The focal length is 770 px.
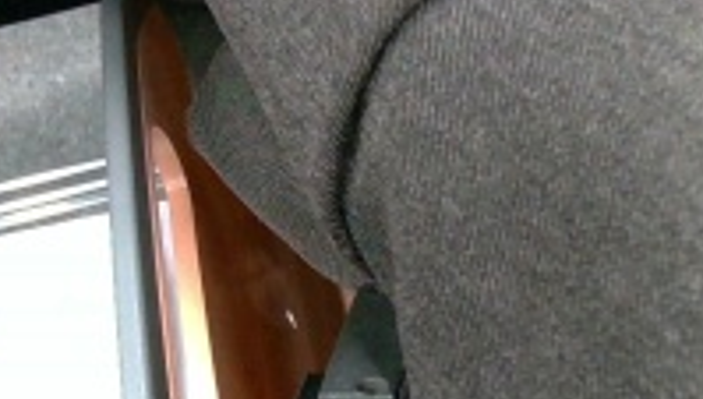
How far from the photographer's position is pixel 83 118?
4.157 feet

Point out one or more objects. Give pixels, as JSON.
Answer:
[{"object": "garment", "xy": [641, 210]}]

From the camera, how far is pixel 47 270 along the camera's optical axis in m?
0.257

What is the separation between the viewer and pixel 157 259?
0.512ft

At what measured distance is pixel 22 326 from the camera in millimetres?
245

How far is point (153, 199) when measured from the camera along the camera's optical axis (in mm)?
171

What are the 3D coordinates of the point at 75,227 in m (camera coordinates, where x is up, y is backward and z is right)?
(-0.010, -0.266, -0.088)

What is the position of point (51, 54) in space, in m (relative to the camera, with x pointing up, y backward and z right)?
(0.232, -1.375, -0.480)

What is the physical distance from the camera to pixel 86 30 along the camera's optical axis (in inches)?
55.32

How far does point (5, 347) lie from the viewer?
0.241 meters

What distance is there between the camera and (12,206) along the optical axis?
3.822 ft

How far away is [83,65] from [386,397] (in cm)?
135.8
